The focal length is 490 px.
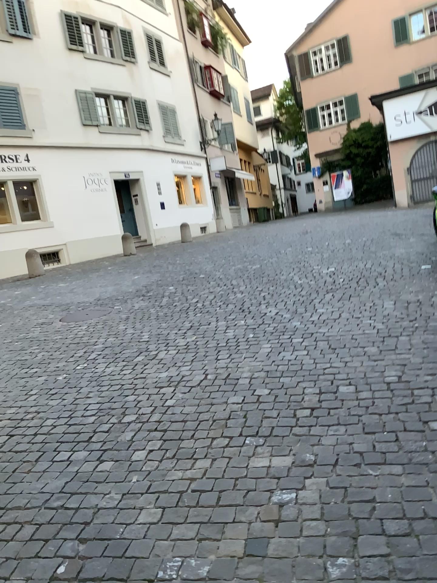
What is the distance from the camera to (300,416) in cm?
293

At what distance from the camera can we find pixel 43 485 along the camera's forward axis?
267cm

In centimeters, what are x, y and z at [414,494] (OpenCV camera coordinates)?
(83, 89, 206)

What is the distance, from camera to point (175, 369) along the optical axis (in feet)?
13.9

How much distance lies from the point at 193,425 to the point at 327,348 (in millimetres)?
1467

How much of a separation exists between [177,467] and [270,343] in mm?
1977

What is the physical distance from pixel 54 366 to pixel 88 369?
467mm

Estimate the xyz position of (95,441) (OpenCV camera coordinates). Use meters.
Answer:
(-0.78, 1.00, 3.09)

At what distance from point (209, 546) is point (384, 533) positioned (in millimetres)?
690

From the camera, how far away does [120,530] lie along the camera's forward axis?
2168mm

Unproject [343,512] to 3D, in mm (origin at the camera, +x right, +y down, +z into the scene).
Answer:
(525, 944, 2016)

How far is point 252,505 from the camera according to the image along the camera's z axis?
7.14 feet

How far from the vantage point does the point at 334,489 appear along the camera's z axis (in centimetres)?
217

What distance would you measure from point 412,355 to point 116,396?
7.43 ft

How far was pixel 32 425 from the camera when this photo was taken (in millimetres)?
3494

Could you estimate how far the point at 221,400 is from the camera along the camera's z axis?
11.1ft

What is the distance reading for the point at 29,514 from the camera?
2.41 meters

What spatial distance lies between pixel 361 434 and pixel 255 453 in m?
0.58
